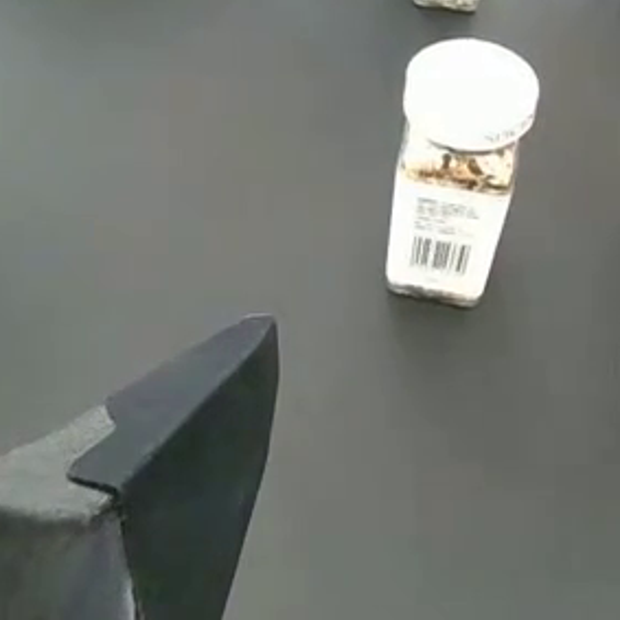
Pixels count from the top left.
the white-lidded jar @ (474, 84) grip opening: 4 centimeters
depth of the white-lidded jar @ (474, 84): 24 centimeters
